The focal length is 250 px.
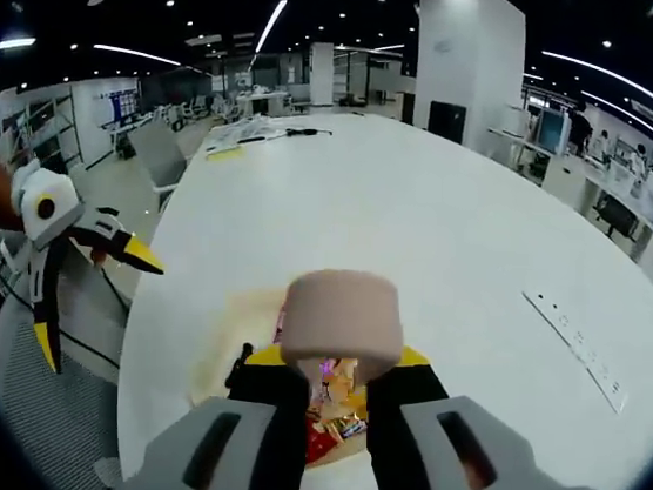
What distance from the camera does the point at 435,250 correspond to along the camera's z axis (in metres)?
0.388

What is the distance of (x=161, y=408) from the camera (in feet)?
0.584

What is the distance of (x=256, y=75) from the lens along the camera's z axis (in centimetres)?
526.1

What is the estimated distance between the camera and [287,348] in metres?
0.062

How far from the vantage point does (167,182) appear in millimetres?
1156

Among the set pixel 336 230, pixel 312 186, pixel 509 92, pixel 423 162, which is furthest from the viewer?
pixel 509 92

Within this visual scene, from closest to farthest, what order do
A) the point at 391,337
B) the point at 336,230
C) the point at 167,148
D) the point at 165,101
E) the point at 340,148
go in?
the point at 391,337
the point at 336,230
the point at 340,148
the point at 167,148
the point at 165,101

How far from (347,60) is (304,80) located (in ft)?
4.094

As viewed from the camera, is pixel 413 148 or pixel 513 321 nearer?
pixel 513 321

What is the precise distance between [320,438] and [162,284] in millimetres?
311

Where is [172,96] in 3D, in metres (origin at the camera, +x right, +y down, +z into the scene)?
(-4.312, -3.958, 4.922)

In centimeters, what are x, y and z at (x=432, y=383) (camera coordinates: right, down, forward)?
(3.6, 4.8, 7.0)

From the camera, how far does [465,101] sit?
2067 mm

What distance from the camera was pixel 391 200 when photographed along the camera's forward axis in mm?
526

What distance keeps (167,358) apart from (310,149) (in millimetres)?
778

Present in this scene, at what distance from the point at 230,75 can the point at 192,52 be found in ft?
4.687

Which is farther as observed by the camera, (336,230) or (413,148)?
(413,148)

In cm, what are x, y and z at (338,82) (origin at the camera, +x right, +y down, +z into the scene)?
(26.7, -414.8, 539.1)

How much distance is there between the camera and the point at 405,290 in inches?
12.69

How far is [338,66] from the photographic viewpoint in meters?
5.161

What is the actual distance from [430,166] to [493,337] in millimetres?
620

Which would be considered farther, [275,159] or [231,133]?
[231,133]

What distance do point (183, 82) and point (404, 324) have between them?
751.3 cm
